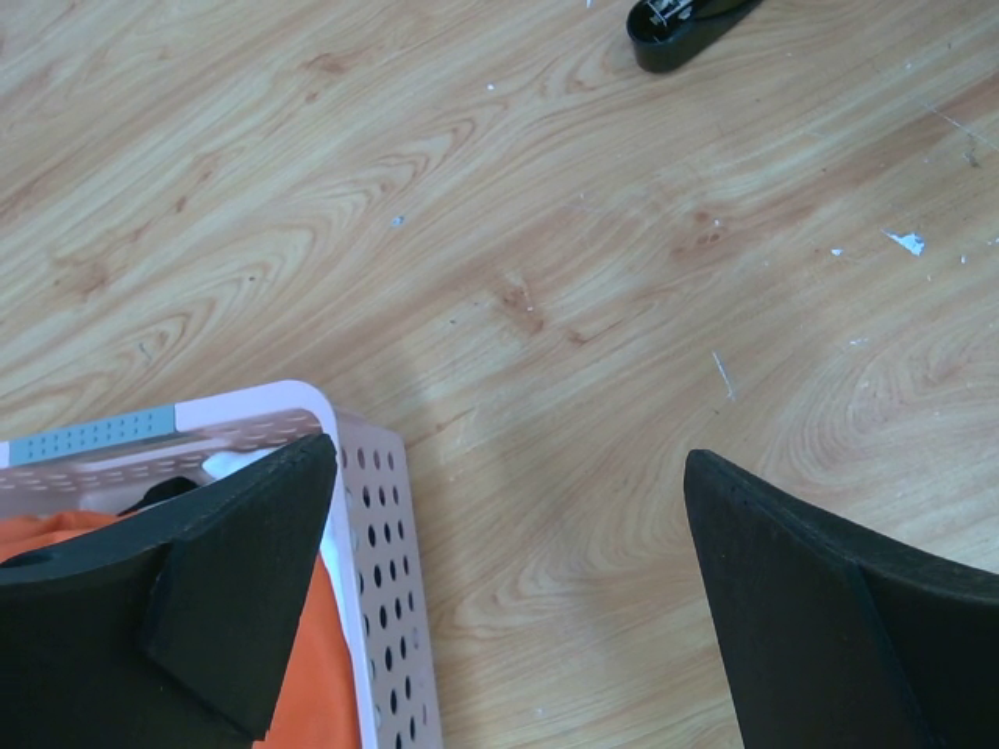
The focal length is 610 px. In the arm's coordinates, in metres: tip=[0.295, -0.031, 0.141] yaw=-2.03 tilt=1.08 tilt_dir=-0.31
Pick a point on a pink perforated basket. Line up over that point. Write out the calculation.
Pink perforated basket: at (102, 464)
Spot straight below the gripper: (583, 474)
Gap right in the image ≈ -0.198 m
Gap up in the image ≈ -0.002 m
Image right, in the arm's axes = (cos(yaw), sin(yaw)) = (cos(-2.03), sin(-2.03)) = (-0.443, -0.896)
Image up, in the arm's axes = (-sin(yaw), cos(yaw)) = (0.896, -0.443)
Move = gap right × image right + gap up × image up = -0.198 × (-0.443, -0.896) + (-0.002) × (0.896, -0.443) = (0.086, 0.178) m
Target = tip + move = (0.295, -0.031) + (0.086, 0.178) = (0.381, 0.147) m
Length of the move = √(0.086² + 0.178²) = 0.198 m
Lined up to begin with (within 0.02 m)? 0.198 ≥ 0.02, so no
